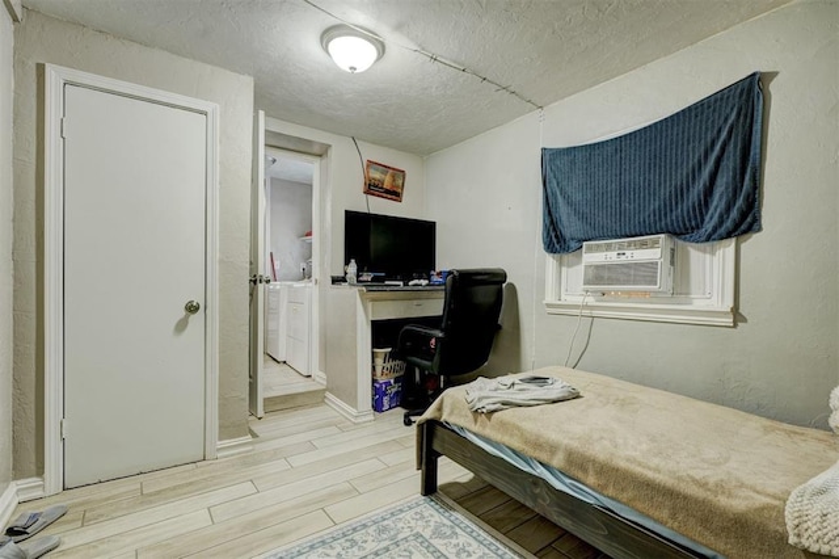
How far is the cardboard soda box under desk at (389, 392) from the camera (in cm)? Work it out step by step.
Edge pixels: (385, 379), (385, 412)
Physical size ≈ 26.2 cm
Size in the image = 412 - 379 = 33 px
Focal length ≈ 370 px
Depth = focal length · physical size / size in the image = 370 · 26.2 / 33 = 293.8 cm
